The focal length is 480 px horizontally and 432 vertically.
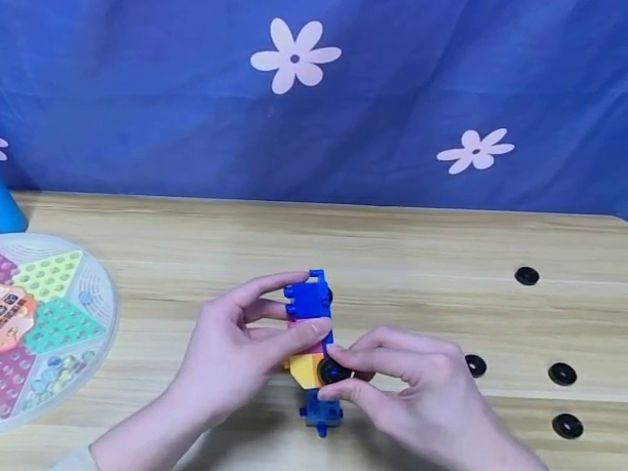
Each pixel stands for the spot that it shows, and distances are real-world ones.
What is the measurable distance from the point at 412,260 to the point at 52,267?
45.8 cm

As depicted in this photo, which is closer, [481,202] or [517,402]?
[517,402]

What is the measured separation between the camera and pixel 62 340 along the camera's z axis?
503mm

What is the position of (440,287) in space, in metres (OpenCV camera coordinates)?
(0.158, 0.074, 0.630)

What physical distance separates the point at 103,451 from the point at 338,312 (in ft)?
1.113

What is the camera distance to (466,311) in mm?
614

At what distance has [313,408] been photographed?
48.0 cm

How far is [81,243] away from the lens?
0.602 metres

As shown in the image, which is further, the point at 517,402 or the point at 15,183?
the point at 15,183

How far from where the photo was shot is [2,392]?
1.494 feet

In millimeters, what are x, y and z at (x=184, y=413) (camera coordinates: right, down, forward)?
(-92, 140, 328)

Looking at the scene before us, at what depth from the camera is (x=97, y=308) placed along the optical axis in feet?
1.766

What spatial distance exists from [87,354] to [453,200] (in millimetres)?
536

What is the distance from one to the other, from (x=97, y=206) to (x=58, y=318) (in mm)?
199

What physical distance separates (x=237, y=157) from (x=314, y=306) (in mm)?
293

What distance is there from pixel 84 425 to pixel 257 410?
0.175 metres

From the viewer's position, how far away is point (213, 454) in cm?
46.2

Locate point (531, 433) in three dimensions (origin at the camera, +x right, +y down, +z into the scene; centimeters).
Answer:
(22.7, 23.1, 52.3)

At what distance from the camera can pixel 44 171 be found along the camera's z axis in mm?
600

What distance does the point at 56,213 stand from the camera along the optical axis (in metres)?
0.634
